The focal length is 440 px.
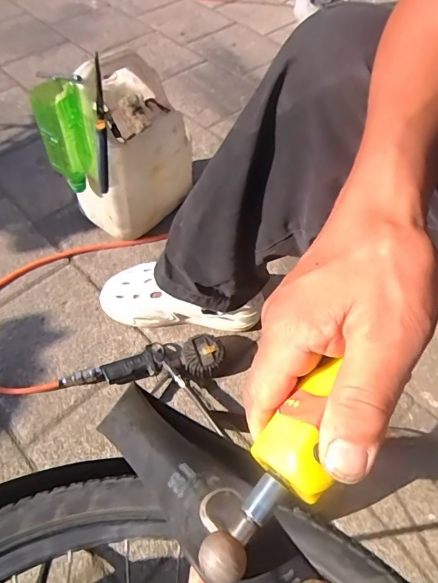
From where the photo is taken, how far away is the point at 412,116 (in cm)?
23.7

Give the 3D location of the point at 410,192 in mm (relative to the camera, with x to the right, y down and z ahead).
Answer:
(95, -49, 218)

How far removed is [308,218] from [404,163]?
212 millimetres

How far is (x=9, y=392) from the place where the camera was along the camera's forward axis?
67.4 cm

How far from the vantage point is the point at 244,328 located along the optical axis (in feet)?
2.414

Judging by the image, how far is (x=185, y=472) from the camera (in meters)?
0.256

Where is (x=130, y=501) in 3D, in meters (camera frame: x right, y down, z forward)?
(-0.083, 0.197, 0.416)

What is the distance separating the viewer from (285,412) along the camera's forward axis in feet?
0.730

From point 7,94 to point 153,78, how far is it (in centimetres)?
75.8

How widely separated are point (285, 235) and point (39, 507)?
37.5 cm

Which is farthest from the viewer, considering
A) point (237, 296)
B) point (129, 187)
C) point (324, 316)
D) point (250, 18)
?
point (250, 18)

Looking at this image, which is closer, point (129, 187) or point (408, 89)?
point (408, 89)

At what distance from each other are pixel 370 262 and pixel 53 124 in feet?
1.913

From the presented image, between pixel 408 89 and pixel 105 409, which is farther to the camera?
pixel 105 409

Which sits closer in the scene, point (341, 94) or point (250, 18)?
point (341, 94)

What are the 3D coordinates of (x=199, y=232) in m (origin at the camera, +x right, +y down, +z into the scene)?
(-0.024, -0.072, 0.530)

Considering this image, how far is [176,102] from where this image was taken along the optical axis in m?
1.139

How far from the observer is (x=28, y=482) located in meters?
0.497

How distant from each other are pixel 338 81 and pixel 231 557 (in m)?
0.327

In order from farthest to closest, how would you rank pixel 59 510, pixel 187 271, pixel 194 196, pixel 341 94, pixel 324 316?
1. pixel 187 271
2. pixel 194 196
3. pixel 59 510
4. pixel 341 94
5. pixel 324 316

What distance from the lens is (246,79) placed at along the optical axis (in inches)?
49.68

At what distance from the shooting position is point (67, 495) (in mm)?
420

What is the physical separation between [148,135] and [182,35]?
36.47 inches
